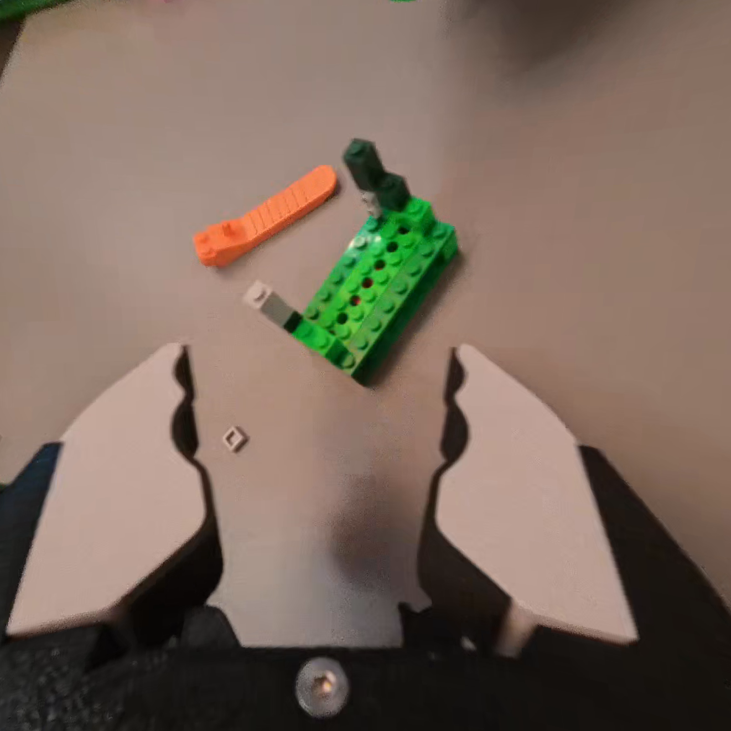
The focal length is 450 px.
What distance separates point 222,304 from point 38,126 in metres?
0.236

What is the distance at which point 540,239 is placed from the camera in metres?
0.170

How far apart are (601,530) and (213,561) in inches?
2.40

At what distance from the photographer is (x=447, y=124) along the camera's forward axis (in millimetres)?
196

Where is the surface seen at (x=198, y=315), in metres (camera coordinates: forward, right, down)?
(0.206, -0.082, -0.024)

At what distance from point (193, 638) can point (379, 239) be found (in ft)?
0.470

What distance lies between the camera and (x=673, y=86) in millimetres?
172

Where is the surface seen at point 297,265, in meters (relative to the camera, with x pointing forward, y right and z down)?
(0.198, -0.032, -0.044)

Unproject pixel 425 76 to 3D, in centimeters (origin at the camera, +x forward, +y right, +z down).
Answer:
(20.6, 2.4, -12.8)

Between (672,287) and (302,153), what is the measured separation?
161mm

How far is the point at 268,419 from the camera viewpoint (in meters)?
0.095

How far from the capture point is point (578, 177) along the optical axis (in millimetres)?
173

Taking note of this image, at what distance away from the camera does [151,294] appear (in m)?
0.219

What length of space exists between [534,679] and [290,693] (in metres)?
0.027

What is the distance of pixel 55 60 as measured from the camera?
1.028 feet

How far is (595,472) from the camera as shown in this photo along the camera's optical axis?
0.086m

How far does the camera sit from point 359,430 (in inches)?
6.60
